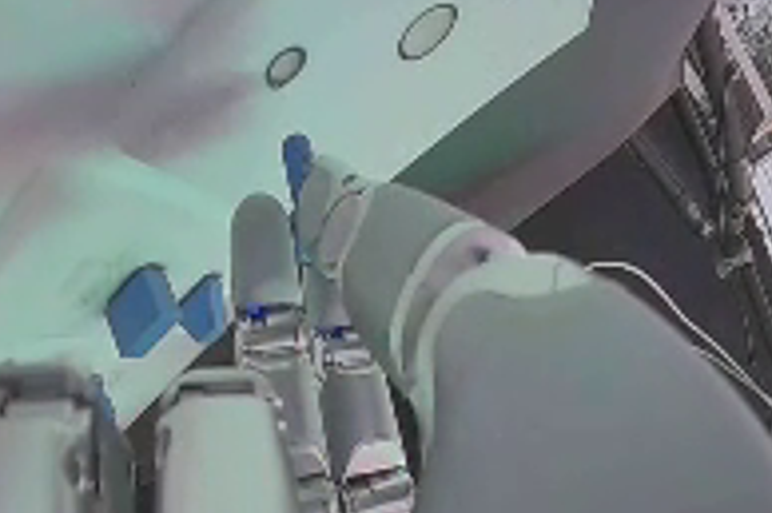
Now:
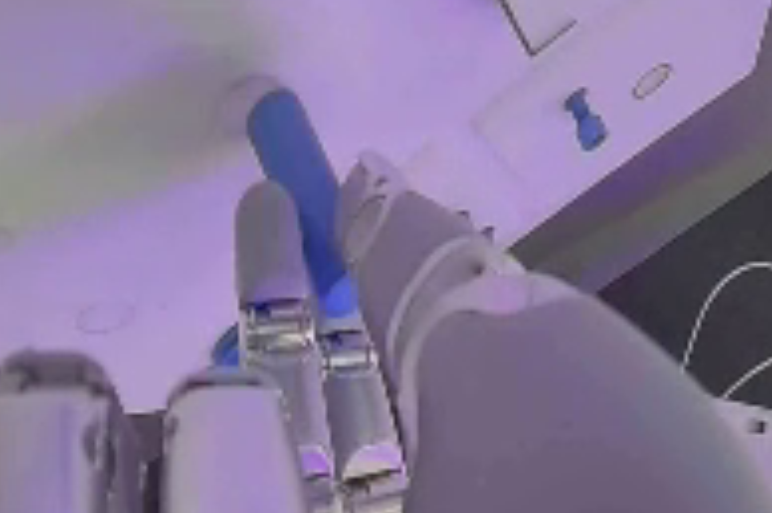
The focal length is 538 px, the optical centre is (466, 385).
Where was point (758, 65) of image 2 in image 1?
[591, 24]
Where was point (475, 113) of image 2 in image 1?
[101, 118]
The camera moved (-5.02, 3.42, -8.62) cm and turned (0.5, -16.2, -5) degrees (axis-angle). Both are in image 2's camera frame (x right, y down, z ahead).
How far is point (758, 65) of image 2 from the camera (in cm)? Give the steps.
Same point in image 1: (591, 24)
Lens distortion: too large to triangulate
Estimated depth ≈ 29.8 cm
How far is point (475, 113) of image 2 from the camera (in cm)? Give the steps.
Same point in image 1: (101, 118)
Lens distortion: too large to triangulate
Estimated depth ≈ 20.5 cm
